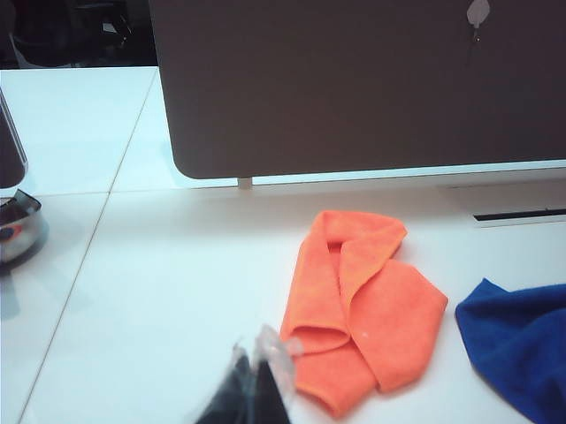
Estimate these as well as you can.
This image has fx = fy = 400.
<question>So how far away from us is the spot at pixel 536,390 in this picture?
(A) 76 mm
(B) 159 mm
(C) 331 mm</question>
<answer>C</answer>
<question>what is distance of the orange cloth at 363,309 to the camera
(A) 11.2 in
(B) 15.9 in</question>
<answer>B</answer>
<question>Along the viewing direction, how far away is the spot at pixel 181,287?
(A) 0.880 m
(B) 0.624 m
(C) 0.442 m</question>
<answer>C</answer>
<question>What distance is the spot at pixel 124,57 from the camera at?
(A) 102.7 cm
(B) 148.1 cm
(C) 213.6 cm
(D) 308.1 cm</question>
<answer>D</answer>
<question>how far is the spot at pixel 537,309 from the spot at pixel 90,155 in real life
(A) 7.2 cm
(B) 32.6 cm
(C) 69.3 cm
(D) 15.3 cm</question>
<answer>C</answer>
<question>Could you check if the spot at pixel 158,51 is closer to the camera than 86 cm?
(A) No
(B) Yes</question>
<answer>B</answer>
